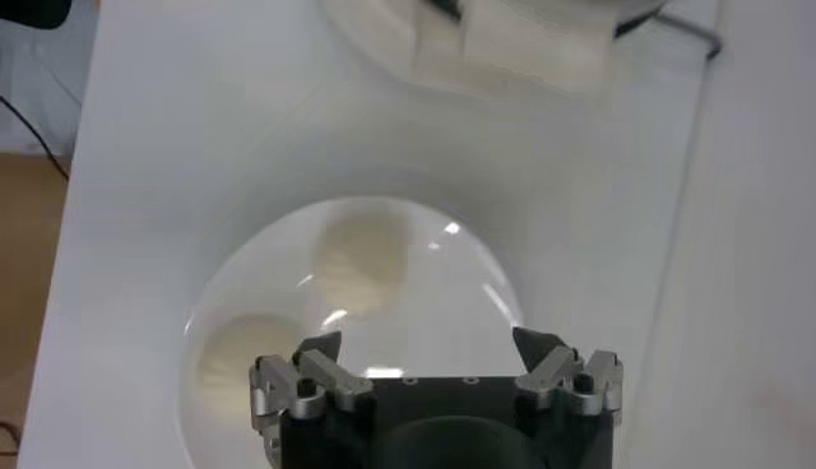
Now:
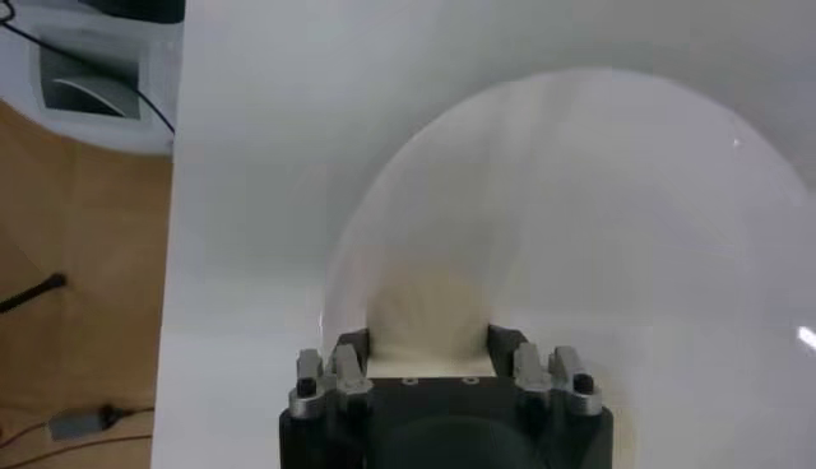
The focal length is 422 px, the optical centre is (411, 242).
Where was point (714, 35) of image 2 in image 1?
[471, 172]
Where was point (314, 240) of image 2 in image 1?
[179, 294]
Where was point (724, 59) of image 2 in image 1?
[476, 188]
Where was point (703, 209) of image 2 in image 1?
[455, 285]
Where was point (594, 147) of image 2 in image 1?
[386, 242]
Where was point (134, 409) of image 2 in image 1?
out of view
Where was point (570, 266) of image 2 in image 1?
[368, 319]
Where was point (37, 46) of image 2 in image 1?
out of view
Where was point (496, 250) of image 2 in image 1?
[316, 306]
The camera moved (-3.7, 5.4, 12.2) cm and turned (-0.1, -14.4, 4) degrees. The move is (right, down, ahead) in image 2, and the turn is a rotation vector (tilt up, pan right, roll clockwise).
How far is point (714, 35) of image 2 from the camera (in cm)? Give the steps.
Same point in image 1: (471, 172)
Lens distortion: small
Corrected for the turn = (471, 172) rotated by (0.1, 14.4, -4) degrees = (580, 158)
Shift in x = 580 - 714 = -134 px
Pixels from centre = 580 - 411 = 169 px
Depth = (focal length · move right - pixels from centre · move ahead) / shift = (422 · (-3.7) - 169 · 12.2) / (-134) = (-1561.4 - 2061.8) / (-134) = -3623.2 / (-134) = 27.0 cm
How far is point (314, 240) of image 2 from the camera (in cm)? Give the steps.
Same point in image 1: (179, 294)
Lens distortion: small
Corrected for the turn = (179, 294) rotated by (0.1, 14.4, -4) degrees = (306, 299)
Shift in y = 299 - 240 = 59 px
Pixels from centre = 299 - 242 = 57 px
Depth = (focal length · move down - pixels from centre · move ahead) / shift = (422 · 5.4 - 57 · 12.2) / 59 = (2278.8 - 695.4) / 59 = 1583.4 / 59 = 26.8 cm
